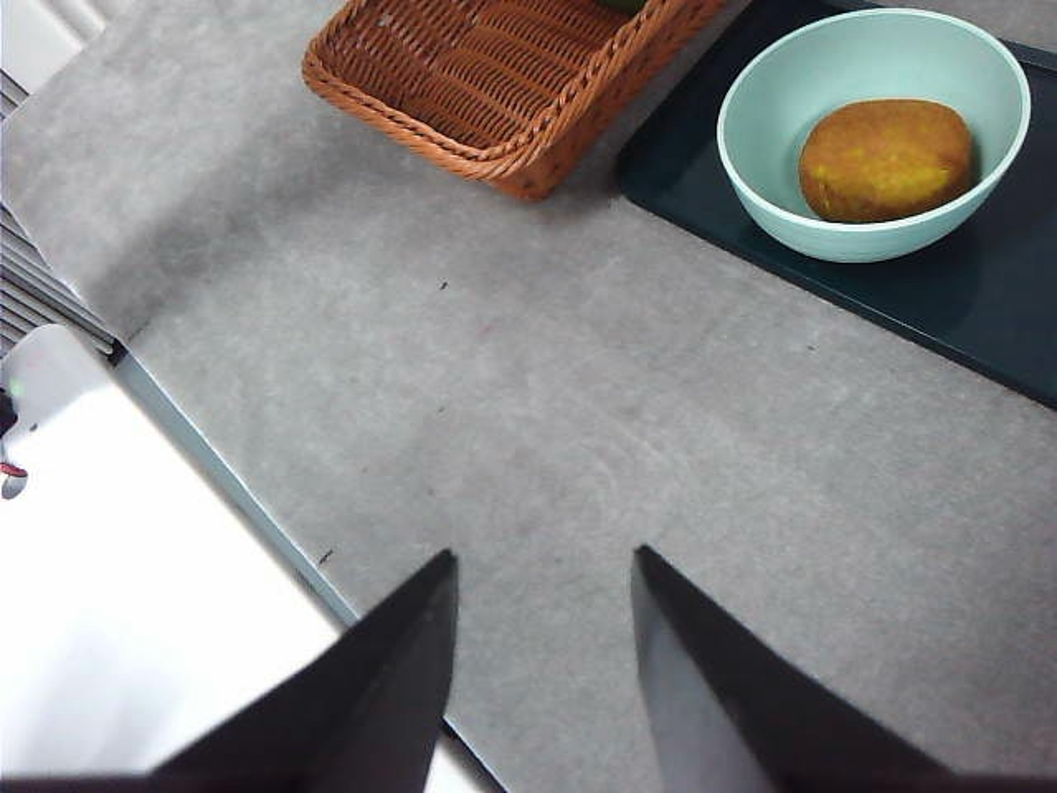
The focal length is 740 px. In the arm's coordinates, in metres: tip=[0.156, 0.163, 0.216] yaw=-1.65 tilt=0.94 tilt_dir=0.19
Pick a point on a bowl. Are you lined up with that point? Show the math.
Bowl: pixel (879, 53)
Where the gripper would land, going straight down: (714, 718)
Gap right in the image ~ 0.111 m
Gap up in the image ~ 0.272 m
Image right, in the arm's axes = (cos(yaw), sin(yaw)) = (cos(-1.65), sin(-1.65)) = (-0.079, -0.997)
Image up, in the arm's axes = (-sin(yaw), cos(yaw)) = (0.997, -0.079)
Move = gap right * image right + gap up * image up = 0.111 * (-0.079, -0.997) + 0.272 * (0.997, -0.079) = (0.262, -0.132) m
Goal = tip + move = (0.156, 0.163) + (0.262, -0.132) = (0.418, 0.031) m
Distance to move = sqrt(0.262**2 + (-0.132)**2) = 0.293 m
Lined up (within 0.02 m)? 0.293 >= 0.02, so no
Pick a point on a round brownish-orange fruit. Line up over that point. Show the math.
Round brownish-orange fruit: pixel (882, 157)
Where the gripper would land, going straight down: (714, 718)
Gap right in the image ~ 0.099 m
Gap up in the image ~ 0.205 m
Image right, in the arm's axes = (cos(yaw), sin(yaw)) = (cos(-1.65), sin(-1.65)) = (-0.079, -0.997)
Image up, in the arm's axes = (-sin(yaw), cos(yaw)) = (0.997, -0.079)
Move = gap right * image right + gap up * image up = 0.099 * (-0.079, -0.997) + 0.205 * (0.997, -0.079) = (0.197, -0.115) m
Goal = tip + move = (0.156, 0.163) + (0.197, -0.115) = (0.353, 0.048) m
Distance to move = sqrt(0.197**2 + (-0.115)**2) = 0.228 m
Already lined up (within 0.02 m)? 0.228 >= 0.02, so no
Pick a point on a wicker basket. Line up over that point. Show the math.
Wicker basket: pixel (497, 90)
Where the gripper would land, going straight down: (714, 718)
Gap right in the image ~ -0.087 m
Gap up in the image ~ 0.352 m
Image right, in the arm's axes = (cos(yaw), sin(yaw)) = (cos(-1.65), sin(-1.65)) = (-0.079, -0.997)
Image up, in the arm's axes = (-sin(yaw), cos(yaw)) = (0.997, -0.079)
Move = gap right * image right + gap up * image up = -0.087 * (-0.079, -0.997) + 0.352 * (0.997, -0.079) = (0.358, 0.059) m
Goal = tip + move = (0.156, 0.163) + (0.358, 0.059) = (0.514, 0.222) m
Distance to move = sqrt(0.358**2 + 0.059**2) = 0.363 m
Already lined up (within 0.02 m)? 0.363 >= 0.02, so no
